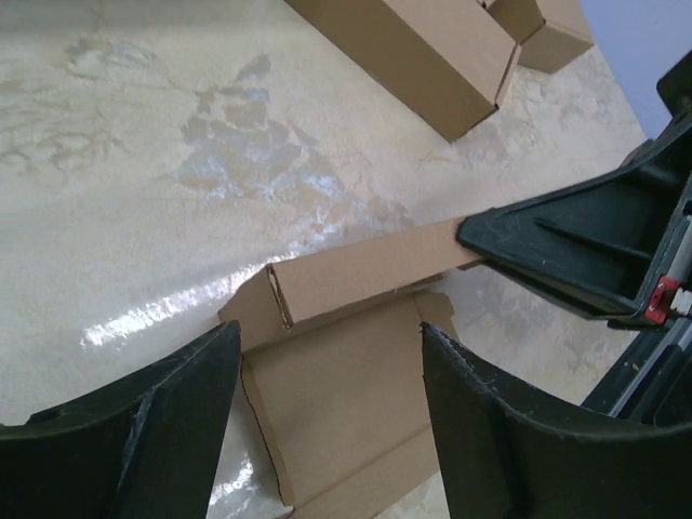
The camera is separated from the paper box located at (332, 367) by 0.243 meters.
